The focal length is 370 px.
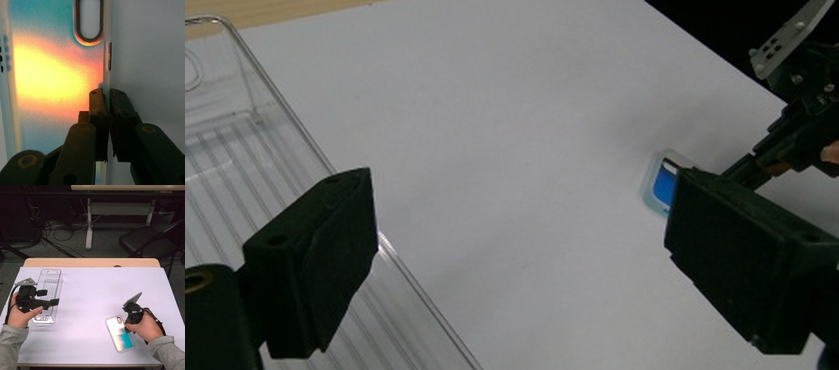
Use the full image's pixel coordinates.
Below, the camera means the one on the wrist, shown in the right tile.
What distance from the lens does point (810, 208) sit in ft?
1.292

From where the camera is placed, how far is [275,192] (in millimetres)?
228

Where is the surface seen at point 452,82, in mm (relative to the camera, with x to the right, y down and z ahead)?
(-55, -94, 338)

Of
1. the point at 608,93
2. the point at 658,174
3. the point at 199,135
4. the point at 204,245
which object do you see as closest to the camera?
the point at 204,245

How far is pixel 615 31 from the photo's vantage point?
0.487 m

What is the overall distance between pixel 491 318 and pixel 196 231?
0.583ft

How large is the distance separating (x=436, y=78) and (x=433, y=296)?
0.200 meters

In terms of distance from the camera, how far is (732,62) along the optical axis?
625 mm

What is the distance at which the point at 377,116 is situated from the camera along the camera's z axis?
0.290 meters

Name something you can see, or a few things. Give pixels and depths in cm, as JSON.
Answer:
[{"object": "tray", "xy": [216, 172], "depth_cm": 22.3}]

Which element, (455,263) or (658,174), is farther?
(658,174)

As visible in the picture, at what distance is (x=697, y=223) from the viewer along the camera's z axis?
9.2 centimetres

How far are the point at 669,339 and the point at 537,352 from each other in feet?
0.324

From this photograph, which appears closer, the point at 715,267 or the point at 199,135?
the point at 715,267

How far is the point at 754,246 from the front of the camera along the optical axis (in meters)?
0.075

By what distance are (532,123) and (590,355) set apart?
0.198 m

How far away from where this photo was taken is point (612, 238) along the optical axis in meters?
0.291

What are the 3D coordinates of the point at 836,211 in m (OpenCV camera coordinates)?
(0.346, 0.028, 0.404)
